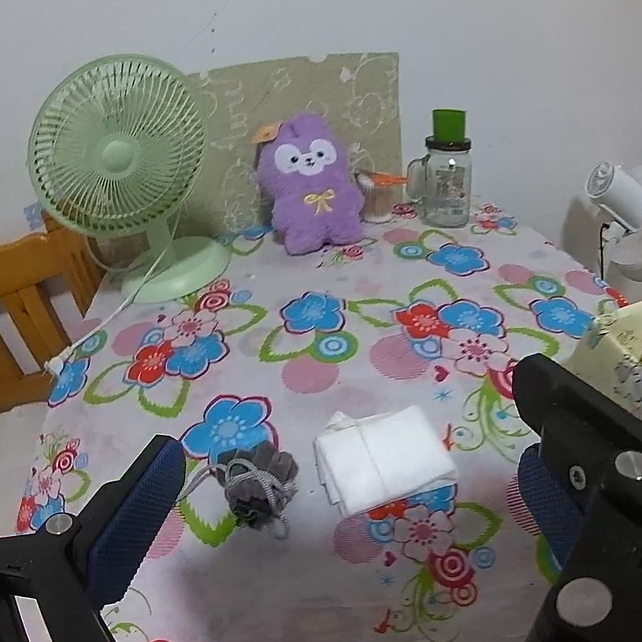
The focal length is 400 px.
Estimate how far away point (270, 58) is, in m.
0.525
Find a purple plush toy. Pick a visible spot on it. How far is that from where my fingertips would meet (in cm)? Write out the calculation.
Where the fingertips would meet: pixel (348, 429), depth: about 13.1 cm
Purple plush toy: pixel (311, 183), depth: about 54.7 cm
Ahead = object depth - fingertip depth = 54.7 - 13.1 = 41.6 cm
Right of the fingertips: about -5.4 cm
Down from the fingertips: about -23.6 cm
Straight-line distance = sqrt(ahead^2 + right^2 + down^2) = sqrt(41.6^2 + (-5.4)^2 + (-23.6)^2) = 48.1 cm
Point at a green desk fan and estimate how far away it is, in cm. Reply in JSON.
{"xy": [120, 166], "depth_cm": 35.3}
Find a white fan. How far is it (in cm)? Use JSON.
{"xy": [641, 221], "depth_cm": 68.0}
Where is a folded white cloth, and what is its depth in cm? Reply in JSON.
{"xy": [383, 460], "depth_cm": 26.8}
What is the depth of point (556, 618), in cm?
3.7
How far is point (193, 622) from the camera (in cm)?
19.2
